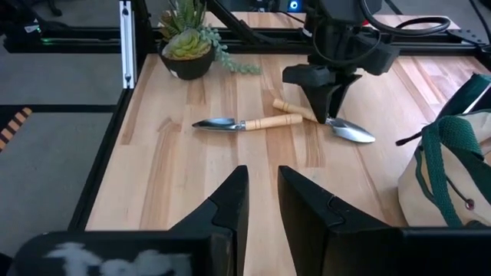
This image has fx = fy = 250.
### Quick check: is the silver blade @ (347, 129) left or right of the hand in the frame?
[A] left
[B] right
B

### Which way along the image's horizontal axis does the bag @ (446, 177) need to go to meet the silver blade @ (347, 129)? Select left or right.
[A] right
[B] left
B

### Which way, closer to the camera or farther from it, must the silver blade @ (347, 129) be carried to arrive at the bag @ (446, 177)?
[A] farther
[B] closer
B

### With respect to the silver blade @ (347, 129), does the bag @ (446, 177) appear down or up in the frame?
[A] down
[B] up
A

